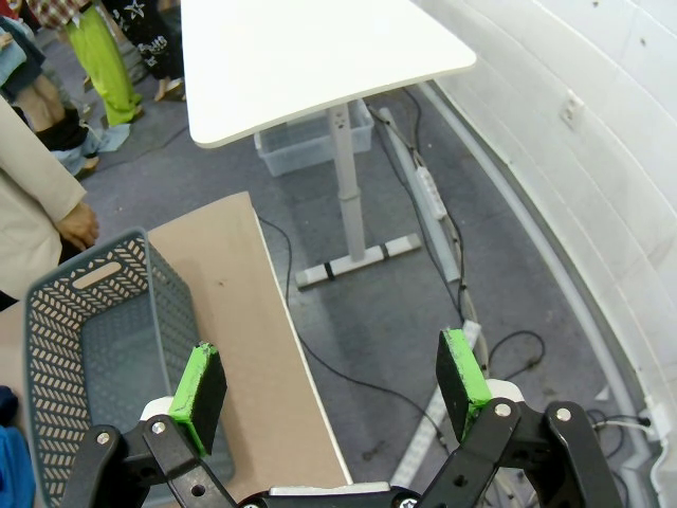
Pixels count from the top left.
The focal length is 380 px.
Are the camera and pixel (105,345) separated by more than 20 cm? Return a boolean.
True
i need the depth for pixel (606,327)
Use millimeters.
Roughly 1101 mm
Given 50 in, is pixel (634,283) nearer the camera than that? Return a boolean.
True
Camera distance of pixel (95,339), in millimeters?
Roughly 492 mm
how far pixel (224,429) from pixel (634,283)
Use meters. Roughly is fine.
Roughly 1.14 m
